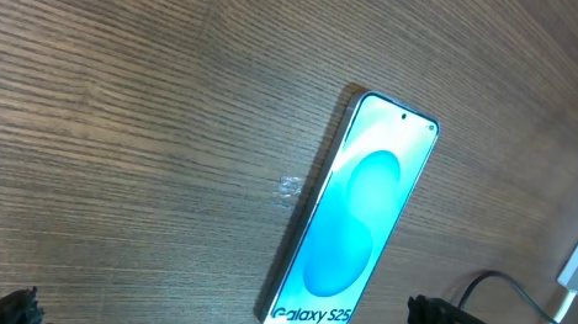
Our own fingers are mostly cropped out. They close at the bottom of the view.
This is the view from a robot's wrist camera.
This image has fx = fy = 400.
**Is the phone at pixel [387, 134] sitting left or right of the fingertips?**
right

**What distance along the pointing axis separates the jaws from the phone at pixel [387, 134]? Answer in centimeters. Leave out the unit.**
13.4

